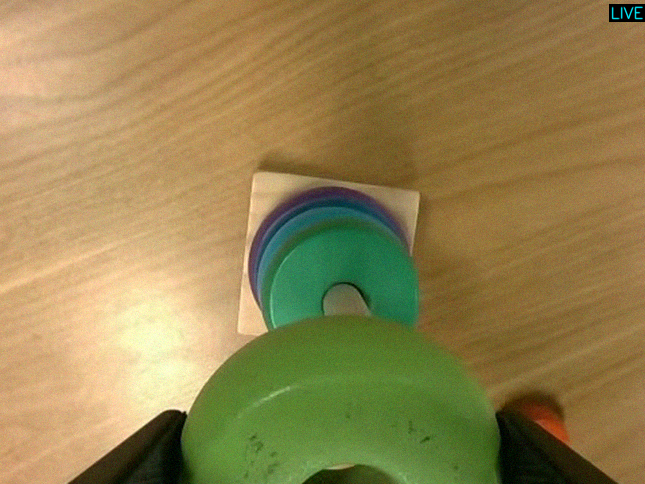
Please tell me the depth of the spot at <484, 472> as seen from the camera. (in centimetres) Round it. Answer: About 8 centimetres.
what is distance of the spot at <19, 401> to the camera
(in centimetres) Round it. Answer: Roughly 28 centimetres from the viewpoint.
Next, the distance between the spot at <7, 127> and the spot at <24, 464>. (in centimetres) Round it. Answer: It comes to 18 centimetres.
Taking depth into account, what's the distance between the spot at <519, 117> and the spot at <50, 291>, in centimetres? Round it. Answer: Around 26 centimetres.
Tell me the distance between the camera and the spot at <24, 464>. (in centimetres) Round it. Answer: Roughly 29 centimetres.
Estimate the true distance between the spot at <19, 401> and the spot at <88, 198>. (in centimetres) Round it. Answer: It comes to 12 centimetres.
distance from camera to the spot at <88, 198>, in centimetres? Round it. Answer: 27 centimetres from the camera.
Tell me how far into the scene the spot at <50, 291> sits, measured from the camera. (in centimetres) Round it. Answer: About 28 centimetres.
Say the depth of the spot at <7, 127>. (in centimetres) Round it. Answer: Estimated at 26 centimetres.
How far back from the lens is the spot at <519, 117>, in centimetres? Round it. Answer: Approximately 28 centimetres.
